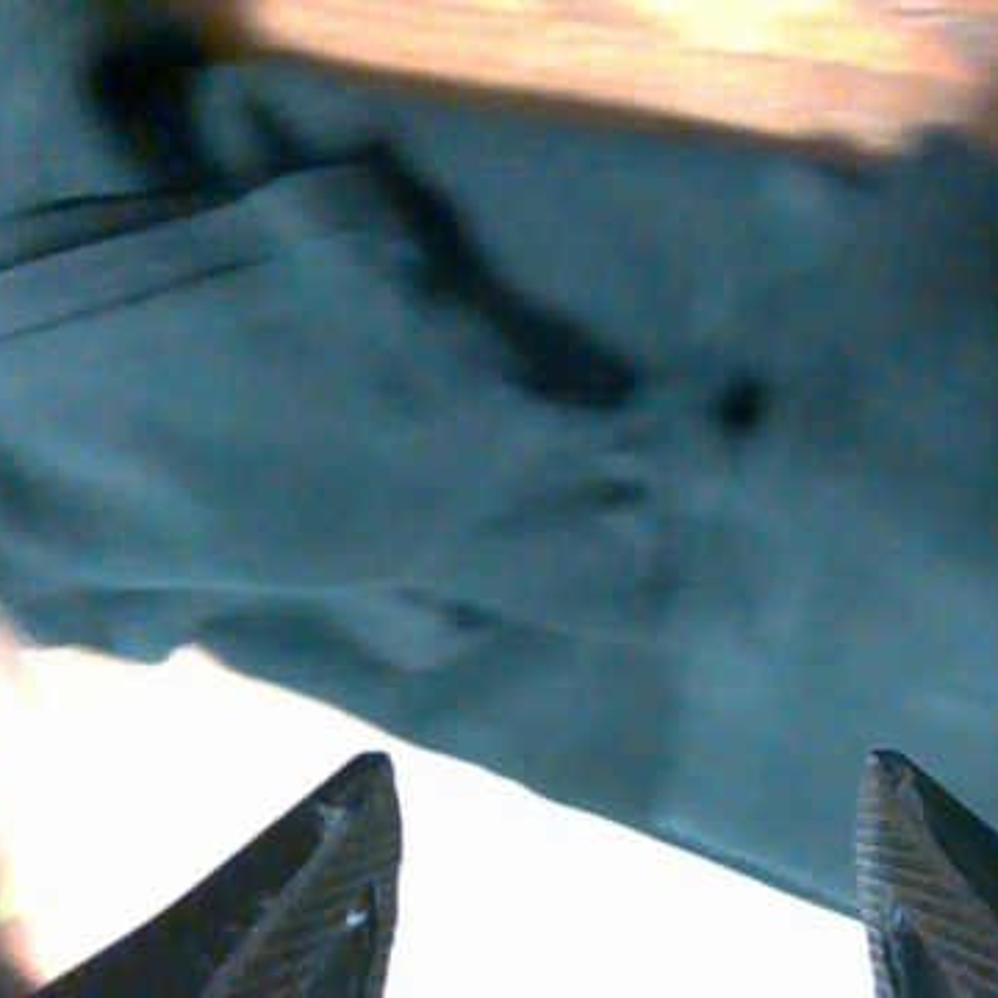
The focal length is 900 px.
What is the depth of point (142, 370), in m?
0.216
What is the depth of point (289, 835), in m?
0.072
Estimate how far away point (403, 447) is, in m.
0.209
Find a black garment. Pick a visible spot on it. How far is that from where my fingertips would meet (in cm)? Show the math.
Where the fingertips would meet: pixel (624, 825), depth ≈ 9.5 cm
Black garment: pixel (699, 467), depth ≈ 19.2 cm
Forward = object depth - fingertip depth = 19.2 - 9.5 = 9.7 cm
Right of the fingertips ≈ 1.6 cm
Down from the fingertips ≈ -4.1 cm
Straight-line distance = √(forward² + right² + down²) = √(9.7² + 1.6² + (-4.1)²) = 10.7 cm
